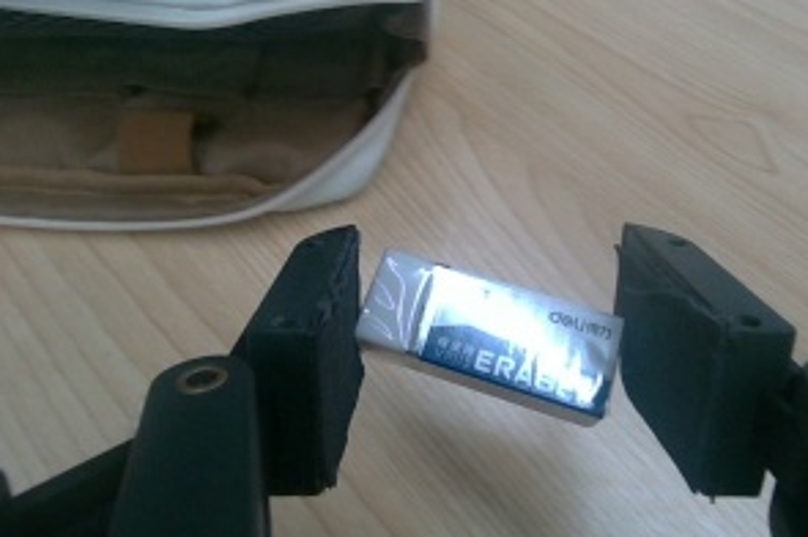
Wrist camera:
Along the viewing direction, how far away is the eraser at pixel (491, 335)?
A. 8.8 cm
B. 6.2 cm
A.
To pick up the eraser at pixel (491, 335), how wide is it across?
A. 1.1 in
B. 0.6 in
B.
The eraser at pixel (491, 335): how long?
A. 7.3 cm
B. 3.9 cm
B.
